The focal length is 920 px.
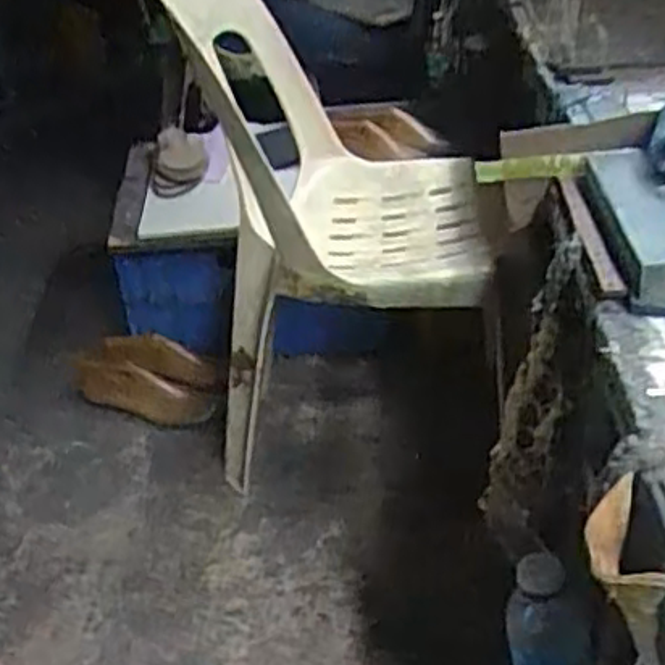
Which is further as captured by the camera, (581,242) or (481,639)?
(481,639)

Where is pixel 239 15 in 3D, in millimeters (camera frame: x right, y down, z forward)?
(-144, -489, 1428)

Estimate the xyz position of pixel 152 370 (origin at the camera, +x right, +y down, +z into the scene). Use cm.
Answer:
(-35.0, 7.4, 177.3)

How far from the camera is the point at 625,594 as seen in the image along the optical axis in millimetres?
376

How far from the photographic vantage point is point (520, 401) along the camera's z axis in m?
0.654

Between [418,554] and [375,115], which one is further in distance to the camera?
[375,115]

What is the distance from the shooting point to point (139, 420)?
67.71 inches

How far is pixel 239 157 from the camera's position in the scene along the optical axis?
121.2 cm

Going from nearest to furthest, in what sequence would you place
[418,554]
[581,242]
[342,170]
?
1. [581,242]
2. [418,554]
3. [342,170]

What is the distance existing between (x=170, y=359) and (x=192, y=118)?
2.693 feet

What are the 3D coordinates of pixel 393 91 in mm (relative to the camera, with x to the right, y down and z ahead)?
(141, -565, 2180)

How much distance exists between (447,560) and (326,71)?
61.89 inches

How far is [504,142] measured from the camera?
70.0 cm

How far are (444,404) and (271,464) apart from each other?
1.323 ft

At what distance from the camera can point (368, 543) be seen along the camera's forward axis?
1.378 metres

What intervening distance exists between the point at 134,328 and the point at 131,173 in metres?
0.326

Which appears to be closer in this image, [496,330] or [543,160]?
[543,160]

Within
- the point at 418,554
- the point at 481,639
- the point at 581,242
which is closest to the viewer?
the point at 581,242

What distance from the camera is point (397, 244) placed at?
137.1 cm

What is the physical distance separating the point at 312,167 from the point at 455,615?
72.2 cm

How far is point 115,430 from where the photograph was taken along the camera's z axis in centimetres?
171.6

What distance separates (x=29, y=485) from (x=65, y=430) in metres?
0.132

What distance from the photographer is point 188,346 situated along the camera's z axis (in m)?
1.813
